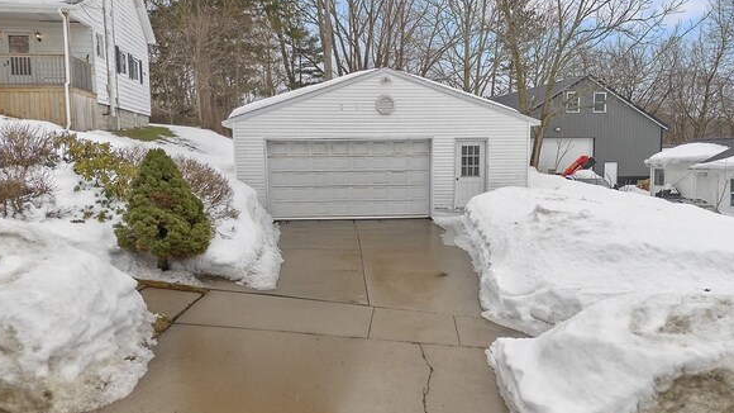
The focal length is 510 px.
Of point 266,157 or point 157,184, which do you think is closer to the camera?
point 157,184

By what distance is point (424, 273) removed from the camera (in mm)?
8502

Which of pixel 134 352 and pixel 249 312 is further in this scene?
pixel 249 312

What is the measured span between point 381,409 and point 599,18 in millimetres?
19599

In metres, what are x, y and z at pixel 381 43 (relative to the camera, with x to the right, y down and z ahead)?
(0.83, -9.20, 28.60)

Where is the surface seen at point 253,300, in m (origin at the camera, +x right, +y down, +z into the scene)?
(-1.46, 1.21, 6.54)

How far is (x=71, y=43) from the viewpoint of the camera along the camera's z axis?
1638 cm

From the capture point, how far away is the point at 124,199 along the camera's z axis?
7656 mm

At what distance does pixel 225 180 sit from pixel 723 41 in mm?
33455

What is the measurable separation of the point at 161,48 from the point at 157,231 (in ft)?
93.2

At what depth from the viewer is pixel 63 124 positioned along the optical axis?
46.0ft

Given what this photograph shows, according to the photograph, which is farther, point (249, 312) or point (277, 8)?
point (277, 8)

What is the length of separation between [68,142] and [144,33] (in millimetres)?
17048

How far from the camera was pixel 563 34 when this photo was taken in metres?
20.0

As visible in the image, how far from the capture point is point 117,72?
60.6 ft

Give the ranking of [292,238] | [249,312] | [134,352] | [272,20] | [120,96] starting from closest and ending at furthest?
[134,352]
[249,312]
[292,238]
[120,96]
[272,20]

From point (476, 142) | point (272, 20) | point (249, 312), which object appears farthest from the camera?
point (272, 20)

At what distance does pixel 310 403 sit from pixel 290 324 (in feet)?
5.71

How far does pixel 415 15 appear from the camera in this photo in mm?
27947

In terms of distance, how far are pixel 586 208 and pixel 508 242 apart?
1420 millimetres

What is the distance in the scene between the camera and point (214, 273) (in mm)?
7205

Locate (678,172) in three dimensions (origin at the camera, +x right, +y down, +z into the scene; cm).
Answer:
(1346, -145, 2167)

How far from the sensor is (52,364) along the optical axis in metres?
3.73
